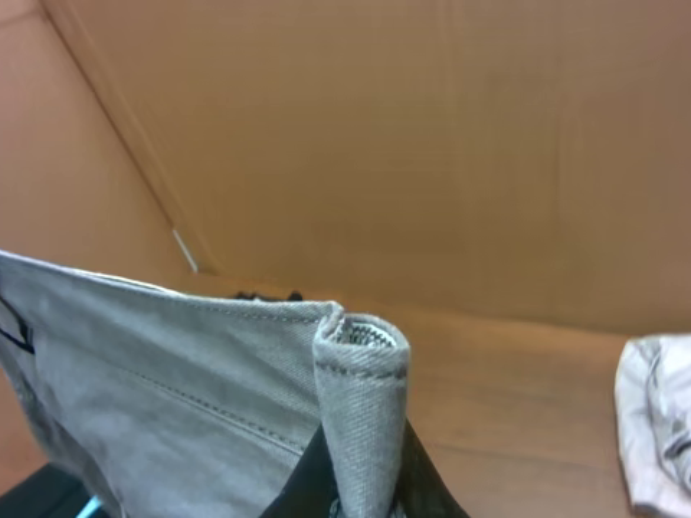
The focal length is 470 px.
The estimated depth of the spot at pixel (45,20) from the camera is 37 inches.
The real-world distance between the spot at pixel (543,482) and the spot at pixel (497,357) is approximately 9 inches.
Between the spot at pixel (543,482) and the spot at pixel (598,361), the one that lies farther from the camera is the spot at pixel (598,361).
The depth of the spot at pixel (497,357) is 32 inches.
